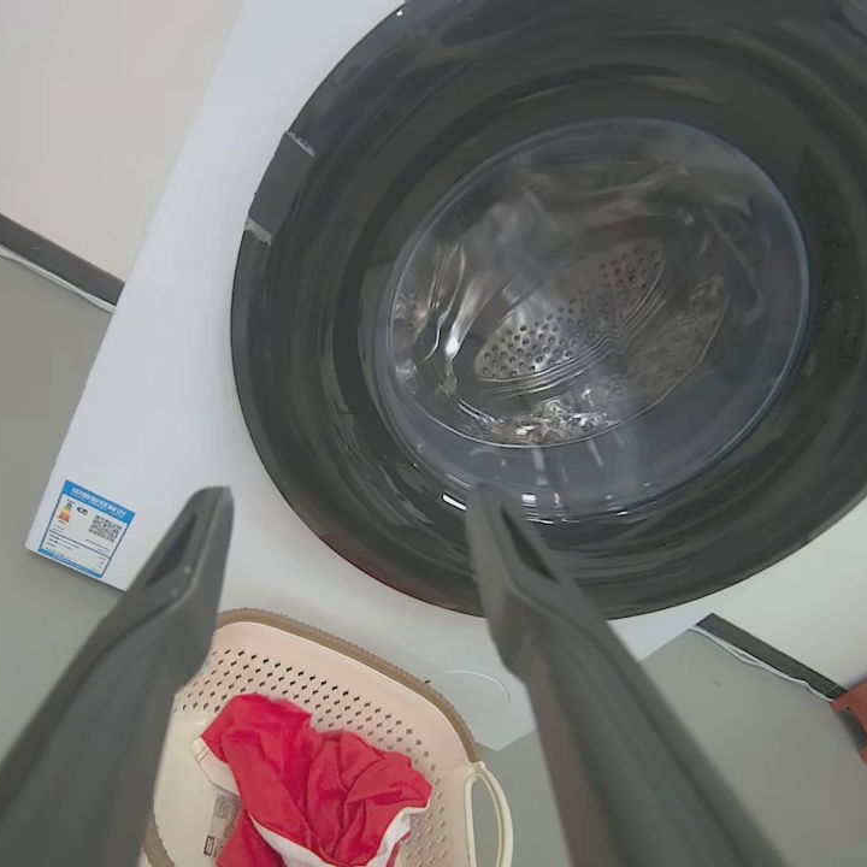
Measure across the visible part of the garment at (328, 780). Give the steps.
Physical span ≈ 20.4 cm
Edge pixels: (213, 780), (426, 780)
Span in the image = 426 - 213 = 213 px
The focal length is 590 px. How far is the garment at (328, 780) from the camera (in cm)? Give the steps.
Depth = focal length · physical span / span in the image = 590 · 20.4 / 213 = 56.5 cm
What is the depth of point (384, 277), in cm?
41.8
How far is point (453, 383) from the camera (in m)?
0.503
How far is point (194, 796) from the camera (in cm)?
53.6
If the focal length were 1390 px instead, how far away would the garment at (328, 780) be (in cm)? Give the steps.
Depth = focal length · physical span / span in the image = 1390 · 20.4 / 213 = 133.1 cm
